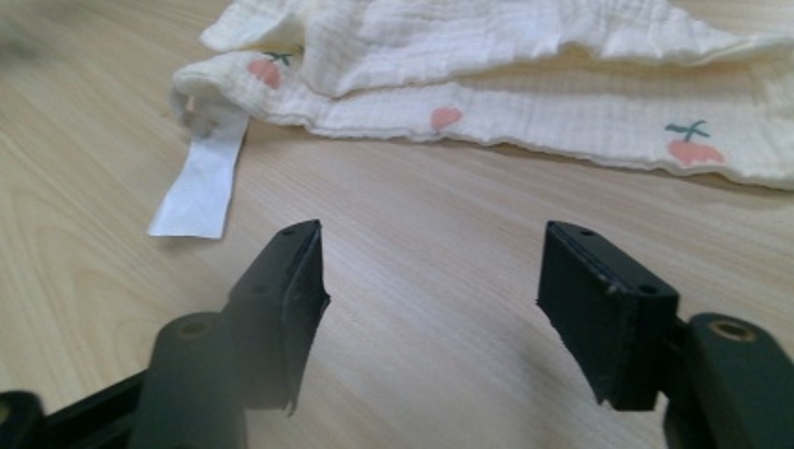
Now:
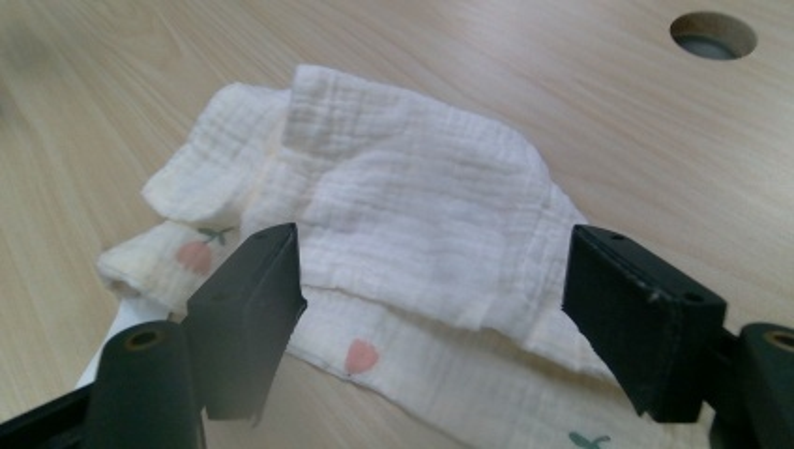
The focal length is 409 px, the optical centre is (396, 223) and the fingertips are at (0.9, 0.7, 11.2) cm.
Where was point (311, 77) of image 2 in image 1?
out of view
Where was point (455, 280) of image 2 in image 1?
[520, 32]
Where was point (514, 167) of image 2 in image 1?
out of view
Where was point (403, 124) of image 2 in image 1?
out of view
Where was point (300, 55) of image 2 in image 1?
out of view
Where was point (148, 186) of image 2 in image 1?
[206, 35]
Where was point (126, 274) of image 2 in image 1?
[205, 74]
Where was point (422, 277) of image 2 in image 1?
[486, 46]
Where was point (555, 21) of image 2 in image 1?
out of view
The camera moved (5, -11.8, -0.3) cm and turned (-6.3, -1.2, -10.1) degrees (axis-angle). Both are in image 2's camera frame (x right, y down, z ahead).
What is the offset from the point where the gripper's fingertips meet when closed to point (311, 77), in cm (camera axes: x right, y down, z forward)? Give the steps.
In image 1: out of view, so can't triangulate
Depth ≈ 19.9 cm
Right of the camera = (x − centre x) × depth / focal length = (311 − 396) × 19.9 / 409 = -4.1 cm
Down from the camera = (y − centre y) × depth / focal length = (77 − 223) × 19.9 / 409 = -7.1 cm
From the fingertips = (right, down, depth) − fingertips = (-4.1, -7.1, 19.9) − (0.9, 0.7, 11.2) = (-5.0, -7.8, 8.7) cm
Would closing now pinch that exact spot? no
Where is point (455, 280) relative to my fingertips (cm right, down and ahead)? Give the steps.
In image 1: (520, 32)
Lens distortion: small
With the camera's turn undone = (520, 32) rotated by (6.3, 1.2, 10.1) degrees = (575, 0)
Shift in y = 0 − 280 = -280 px
Pixels from centre = 0 − 223 = -223 px
Depth = (focal length × move down − pixels from centre × move ahead) / shift = (409 × (-11.8) − (-223) × (-0.3)) / (-280) = (-4826.2 − 66.9) / (-280) = -4893.1 / (-280) = 17.5 cm
Right of the camera = (x − centre x) × depth / focal length = (455 − 396) × 17.5 / 409 = 2.5 cm
Down from the camera = (y − centre y) × depth / focal length = (280 − 223) × 17.5 / 409 = 2.4 cm
From the fingertips = (right, down, depth) − fingertips = (2.5, 2.4, 17.5) − (0.9, 0.7, 11.2) = (1.6, 1.7, 6.3) cm
Would closing now pinch that exact spot? no
